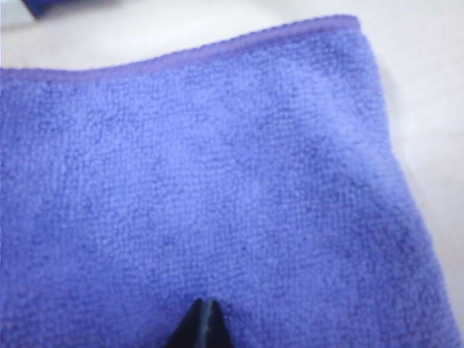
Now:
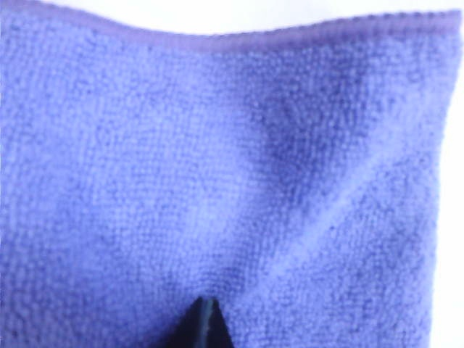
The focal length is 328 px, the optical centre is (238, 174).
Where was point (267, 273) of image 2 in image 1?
moved
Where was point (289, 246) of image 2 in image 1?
moved
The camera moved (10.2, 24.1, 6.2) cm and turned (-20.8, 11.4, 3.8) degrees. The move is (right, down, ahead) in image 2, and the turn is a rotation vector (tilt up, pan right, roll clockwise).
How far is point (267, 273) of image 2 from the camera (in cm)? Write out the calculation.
In image 1: it moved, so can't triangulate
Depth by eye: about 10.3 cm
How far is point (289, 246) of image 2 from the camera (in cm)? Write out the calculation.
In image 1: it moved, so can't triangulate
Depth by eye: about 10.3 cm
